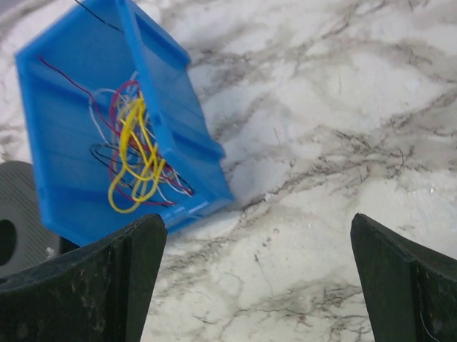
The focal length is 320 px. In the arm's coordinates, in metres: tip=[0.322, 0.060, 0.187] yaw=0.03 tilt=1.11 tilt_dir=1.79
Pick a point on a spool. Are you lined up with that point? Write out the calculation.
Spool: pixel (2, 241)
Spot straight below the gripper: (328, 234)
Error right in the picture ≈ -0.389 m
Error up in the picture ≈ -0.005 m
Picture right, in the arm's axes = (cos(yaw), sin(yaw)) = (cos(0.03), sin(0.03)) = (1.000, 0.030)
Picture up, in the arm's axes = (-sin(yaw), cos(yaw)) = (-0.030, 1.000)
Move = error right × picture right + error up × picture up = -0.389 × (1.000, 0.030) + (-0.005) × (-0.030, 1.000) = (-0.389, -0.017) m
New position = tip + move = (0.322, 0.060) + (-0.389, -0.017) = (-0.067, 0.043) m
Distance to move = √((-0.389)² + (-0.017)²) = 0.389 m
Lined up (within 0.02 m)? 0.389 ≥ 0.02, so no
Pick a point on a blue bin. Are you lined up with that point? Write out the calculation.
Blue bin: pixel (118, 44)
Spot straight below the gripper: (328, 234)
Error right in the picture ≈ -0.219 m
Error up in the picture ≈ 0.216 m
Picture right, in the arm's axes = (cos(yaw), sin(yaw)) = (cos(0.03), sin(0.03)) = (1.000, 0.030)
Picture up, in the arm's axes = (-sin(yaw), cos(yaw)) = (-0.030, 1.000)
Move = error right × picture right + error up × picture up = -0.219 × (1.000, 0.030) + 0.216 × (-0.030, 1.000) = (-0.225, 0.209) m
New position = tip + move = (0.322, 0.060) + (-0.225, 0.209) = (0.097, 0.269) m
Distance to move = √((-0.225)² + 0.209²) = 0.307 m
Lined up (within 0.02 m)? 0.307 ≥ 0.02, so no
